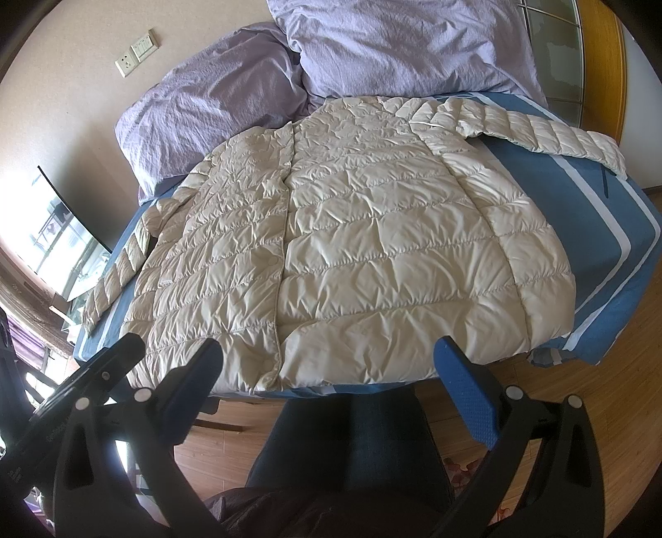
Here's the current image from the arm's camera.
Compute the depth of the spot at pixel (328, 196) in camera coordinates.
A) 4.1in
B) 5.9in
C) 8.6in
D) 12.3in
D)
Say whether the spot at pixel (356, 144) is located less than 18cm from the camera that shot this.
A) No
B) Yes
A)
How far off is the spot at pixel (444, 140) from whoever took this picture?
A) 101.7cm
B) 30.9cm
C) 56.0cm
B)
